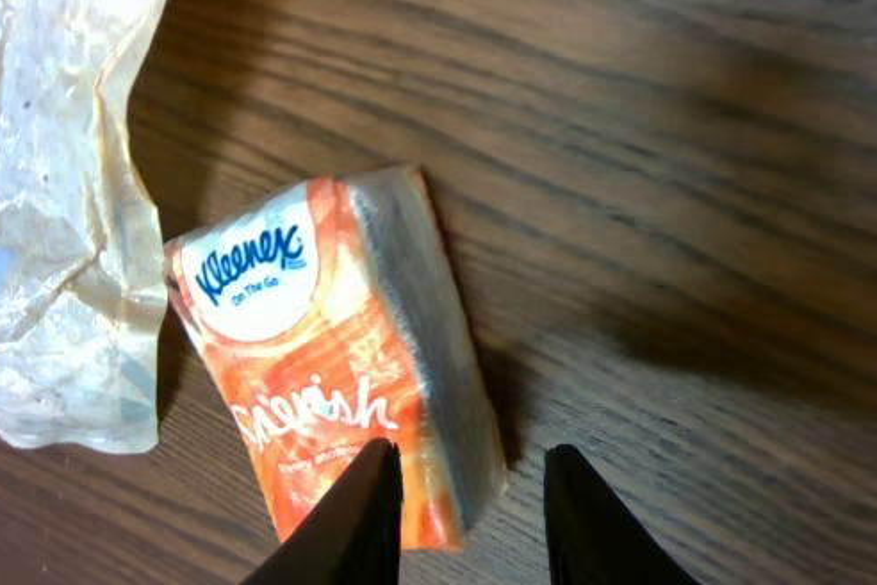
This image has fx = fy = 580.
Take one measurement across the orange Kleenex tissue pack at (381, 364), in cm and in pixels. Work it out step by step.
Actual size: about 5.2 cm
Opposite edges: (230, 410), (467, 339)
Size in the image = sqrt((467 - 230)^2 + (410 - 339)^2) = 247 px
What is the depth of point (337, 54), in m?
0.12
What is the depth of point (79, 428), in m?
0.16
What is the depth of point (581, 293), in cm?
11.4
